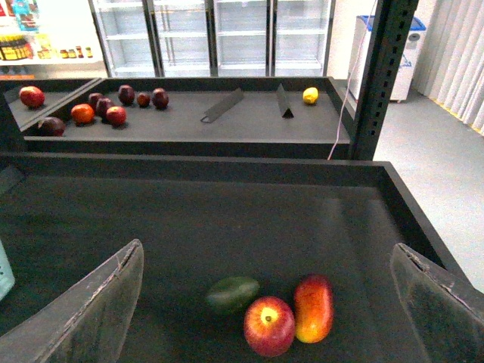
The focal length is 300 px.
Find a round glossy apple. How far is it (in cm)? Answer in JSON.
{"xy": [268, 327], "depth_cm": 43.9}
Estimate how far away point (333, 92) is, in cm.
136.3
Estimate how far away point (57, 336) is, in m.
0.06
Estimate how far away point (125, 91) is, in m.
1.37
